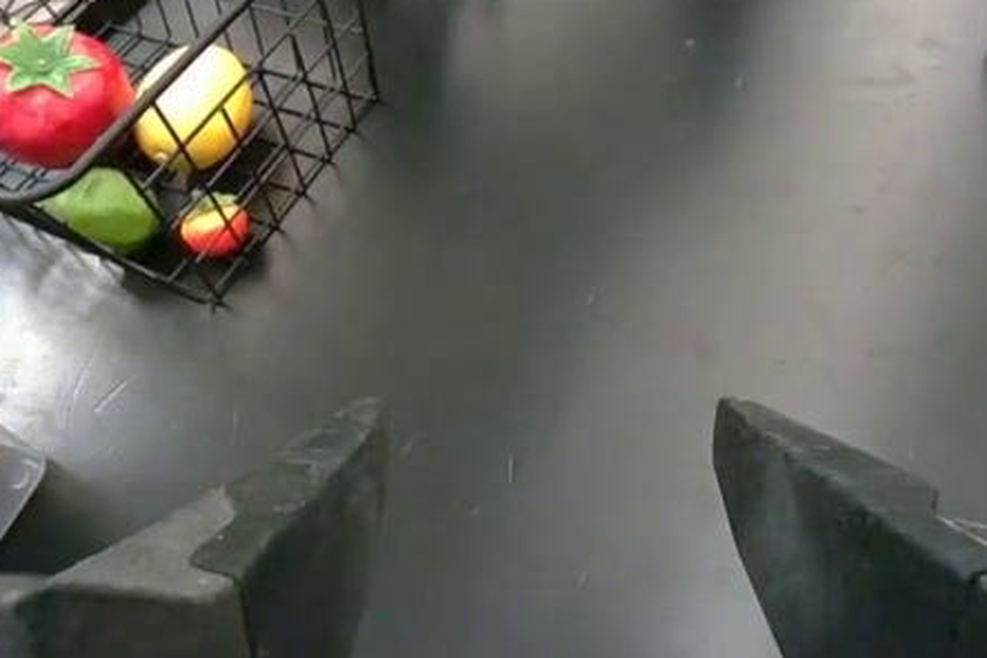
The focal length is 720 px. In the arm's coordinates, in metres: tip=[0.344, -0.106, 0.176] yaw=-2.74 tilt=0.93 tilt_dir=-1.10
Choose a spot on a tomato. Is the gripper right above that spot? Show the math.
Tomato: at (47, 83)
Spot straight below the gripper: (566, 625)
Offset right in the image: about -0.225 m
Offset up in the image: about 0.223 m
Image right, in the arm's axes = (cos(yaw), sin(yaw)) = (cos(-2.74), sin(-2.74)) = (-0.920, -0.391)
Image up, in the arm's axes = (-sin(yaw), cos(yaw)) = (0.391, -0.920)
Move = offset right * image right + offset up * image up = -0.225 * (-0.920, -0.391) + 0.223 * (0.391, -0.920) = (0.294, -0.117) m
New position = tip + move = (0.344, -0.106) + (0.294, -0.117) = (0.638, -0.223) m
Length of the move = sqrt(0.294^2 + (-0.117)^2) = 0.316 m
Lined up (within 0.02 m)? 0.316 >= 0.02, so no
